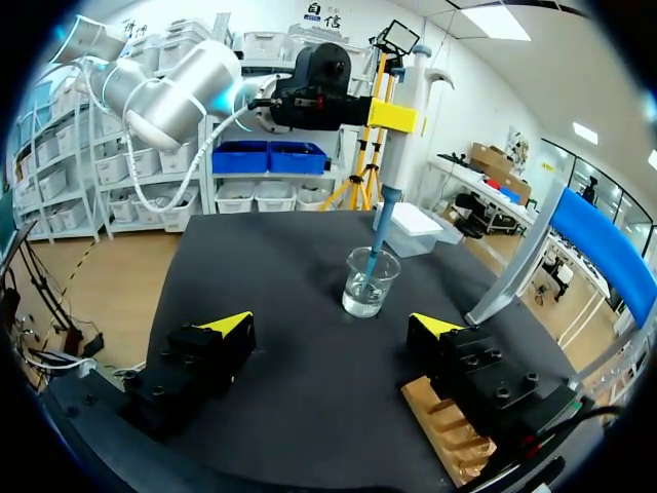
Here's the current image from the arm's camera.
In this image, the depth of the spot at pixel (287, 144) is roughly 73.6 in.
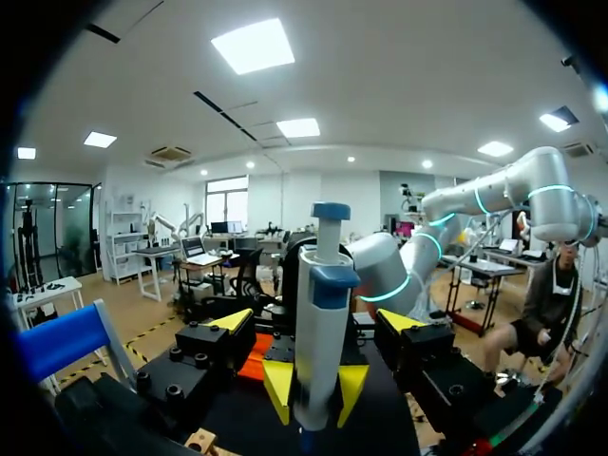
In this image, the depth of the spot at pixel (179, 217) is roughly 191.0 in.
